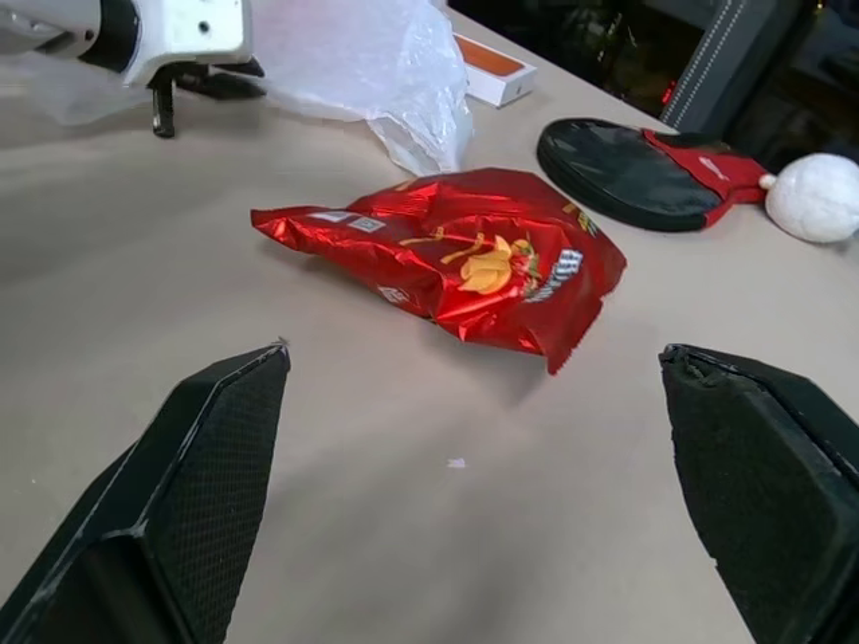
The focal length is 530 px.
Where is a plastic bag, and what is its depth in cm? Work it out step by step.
Position in the image: (377, 61)
Endpoints: (266, 87), (466, 87)
Apparent size = 466 - 266 = 200 px
True size: about 16.5 cm
Depth = focal length * true size / apparent size = 530 * 16.5 / 200 = 43.7 cm
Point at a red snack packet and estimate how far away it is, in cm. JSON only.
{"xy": [485, 254], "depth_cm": 27.1}
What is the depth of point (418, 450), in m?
0.230
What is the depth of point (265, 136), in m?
0.396
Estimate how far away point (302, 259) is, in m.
0.309
